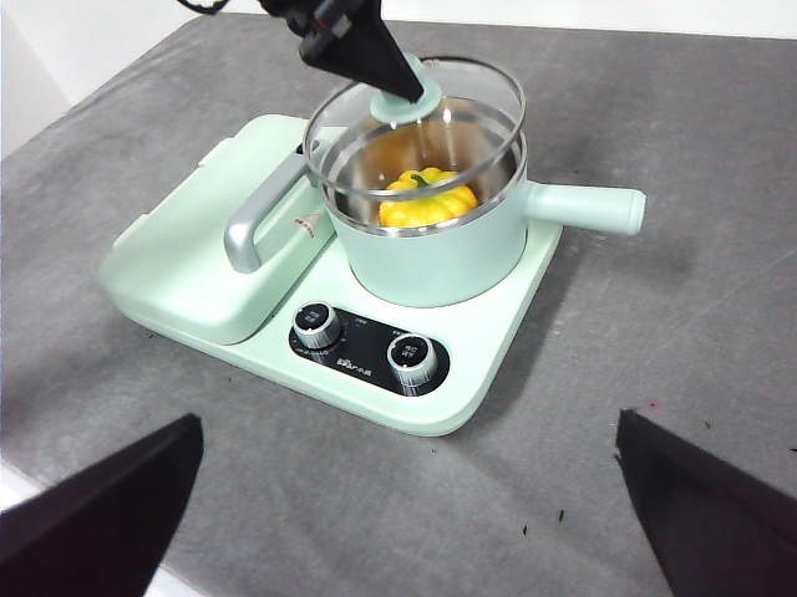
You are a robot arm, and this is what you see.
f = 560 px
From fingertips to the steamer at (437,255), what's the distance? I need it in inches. It's 11.0 inches.
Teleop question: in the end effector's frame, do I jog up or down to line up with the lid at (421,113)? For pointing at the lid at (421,113), the required vertical shift in the gripper frame is up.
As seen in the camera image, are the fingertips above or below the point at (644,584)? The fingertips appear above the point at (644,584) in the camera image.
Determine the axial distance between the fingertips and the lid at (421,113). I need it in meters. About 0.320 meters along the axis.
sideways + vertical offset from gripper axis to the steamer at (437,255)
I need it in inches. It's 0.8 inches to the right and 1.7 inches down in the gripper's frame.
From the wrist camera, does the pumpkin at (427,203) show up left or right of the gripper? Right, that's it.
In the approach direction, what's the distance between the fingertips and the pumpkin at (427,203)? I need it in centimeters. Still 28.3 centimeters.
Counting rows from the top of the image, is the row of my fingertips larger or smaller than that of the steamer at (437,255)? The row number is larger for the fingertips.
